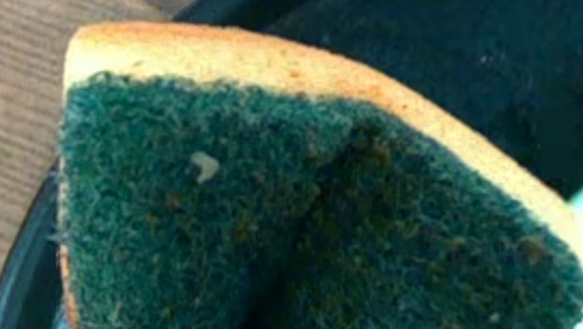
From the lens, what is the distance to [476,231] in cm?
5.9

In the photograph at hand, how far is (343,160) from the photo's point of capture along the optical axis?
0.209 ft

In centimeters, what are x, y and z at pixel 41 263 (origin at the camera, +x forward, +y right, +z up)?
(19.3, -7.2, -2.8)

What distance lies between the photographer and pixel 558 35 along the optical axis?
0.24m

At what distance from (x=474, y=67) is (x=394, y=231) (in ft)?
0.59

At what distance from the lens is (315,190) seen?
0.06 metres

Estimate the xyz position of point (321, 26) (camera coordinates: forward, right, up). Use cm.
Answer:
(22.2, 0.8, 4.2)

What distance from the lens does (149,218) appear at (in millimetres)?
63

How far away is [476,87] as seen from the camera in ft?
0.76

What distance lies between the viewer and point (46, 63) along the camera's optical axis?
21.0 centimetres

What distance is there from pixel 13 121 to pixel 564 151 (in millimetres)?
173

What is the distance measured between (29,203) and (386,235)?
17.0 cm

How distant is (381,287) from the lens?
0.203 feet

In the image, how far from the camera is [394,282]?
61 millimetres

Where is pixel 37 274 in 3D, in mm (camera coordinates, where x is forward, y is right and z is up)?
(191, -73, -31)
